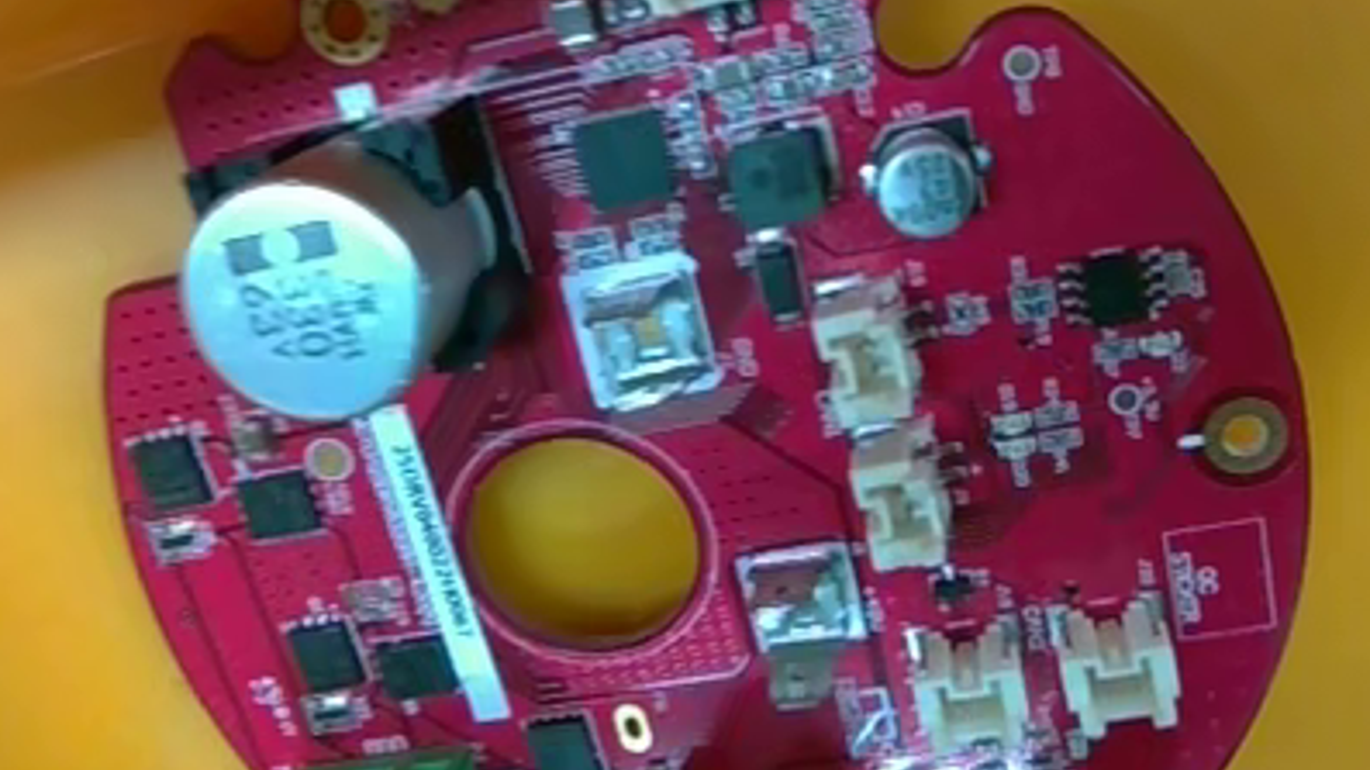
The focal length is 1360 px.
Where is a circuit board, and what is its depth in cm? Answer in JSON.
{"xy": [981, 454], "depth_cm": 9.9}
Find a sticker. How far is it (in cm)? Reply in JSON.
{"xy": [395, 454], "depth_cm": 10.4}
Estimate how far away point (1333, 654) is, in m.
0.122
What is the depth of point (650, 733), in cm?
11.0
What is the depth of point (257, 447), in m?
0.104
